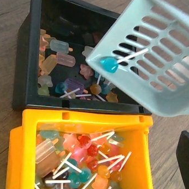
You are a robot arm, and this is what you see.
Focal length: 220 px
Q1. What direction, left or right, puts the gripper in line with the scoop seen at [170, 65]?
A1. Right.

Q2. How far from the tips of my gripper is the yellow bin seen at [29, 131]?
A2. Approximately 79 millimetres.

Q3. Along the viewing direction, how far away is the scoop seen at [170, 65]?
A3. Approximately 194 millimetres.

